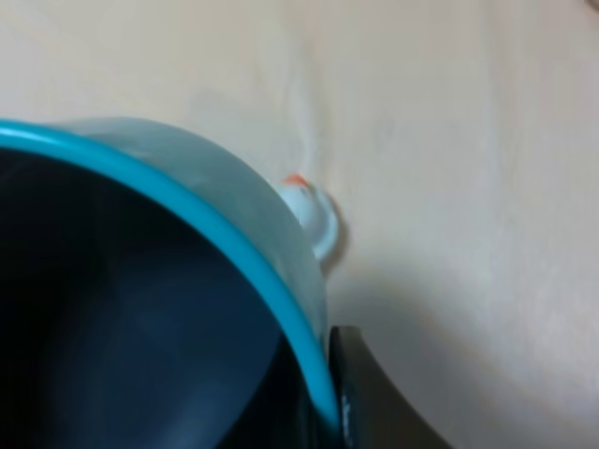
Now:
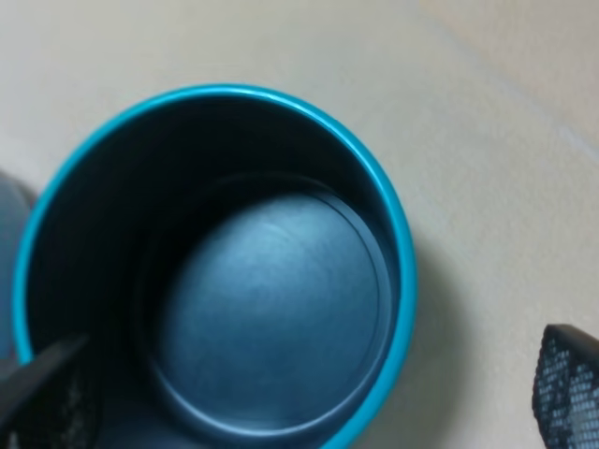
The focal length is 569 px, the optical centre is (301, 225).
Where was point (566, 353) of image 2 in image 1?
on the gripper
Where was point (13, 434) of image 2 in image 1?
on the gripper
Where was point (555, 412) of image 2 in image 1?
on the gripper
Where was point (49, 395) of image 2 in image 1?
on the gripper
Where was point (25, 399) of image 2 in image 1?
on the gripper
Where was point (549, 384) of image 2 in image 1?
on the gripper
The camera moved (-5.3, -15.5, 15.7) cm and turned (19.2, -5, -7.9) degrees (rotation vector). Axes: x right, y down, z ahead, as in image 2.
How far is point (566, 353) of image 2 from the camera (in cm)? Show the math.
In image 1: it moves with the camera, so can't triangulate
Depth: about 11.2 cm
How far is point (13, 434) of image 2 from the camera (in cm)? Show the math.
In image 1: it moves with the camera, so can't triangulate
Depth: about 9.3 cm
